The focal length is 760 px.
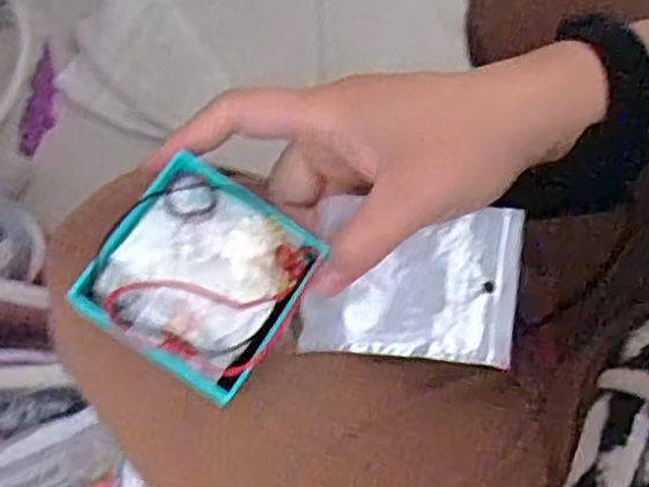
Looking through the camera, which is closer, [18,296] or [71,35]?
[18,296]

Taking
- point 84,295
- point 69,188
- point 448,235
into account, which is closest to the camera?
point 84,295

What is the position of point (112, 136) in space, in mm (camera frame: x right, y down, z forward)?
(-237, -120, 851)

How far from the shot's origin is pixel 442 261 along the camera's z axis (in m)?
0.334

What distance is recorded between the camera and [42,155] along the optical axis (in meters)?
0.840

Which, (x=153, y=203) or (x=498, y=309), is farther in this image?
(x=498, y=309)

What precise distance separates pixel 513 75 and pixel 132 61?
636 millimetres

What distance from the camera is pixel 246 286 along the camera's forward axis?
302mm

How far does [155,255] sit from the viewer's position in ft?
0.973

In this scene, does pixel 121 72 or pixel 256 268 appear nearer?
pixel 256 268

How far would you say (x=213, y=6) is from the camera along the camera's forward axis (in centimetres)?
90.2

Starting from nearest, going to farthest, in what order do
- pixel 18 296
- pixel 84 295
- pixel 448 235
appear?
pixel 84 295, pixel 448 235, pixel 18 296

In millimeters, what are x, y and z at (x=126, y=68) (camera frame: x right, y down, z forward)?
(-224, -199, 860)

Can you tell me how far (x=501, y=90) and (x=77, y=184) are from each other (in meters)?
0.631

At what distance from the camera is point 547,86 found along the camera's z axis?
30.7 centimetres

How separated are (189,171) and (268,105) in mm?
42

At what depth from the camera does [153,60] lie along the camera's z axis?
2.817 feet

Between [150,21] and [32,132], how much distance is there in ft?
0.605

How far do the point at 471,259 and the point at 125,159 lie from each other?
1.948ft

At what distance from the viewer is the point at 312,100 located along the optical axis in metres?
0.309

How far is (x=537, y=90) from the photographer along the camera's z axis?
0.307 meters

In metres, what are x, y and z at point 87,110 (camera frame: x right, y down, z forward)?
(-0.267, -0.151, 0.860)

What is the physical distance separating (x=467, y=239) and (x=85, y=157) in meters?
0.621
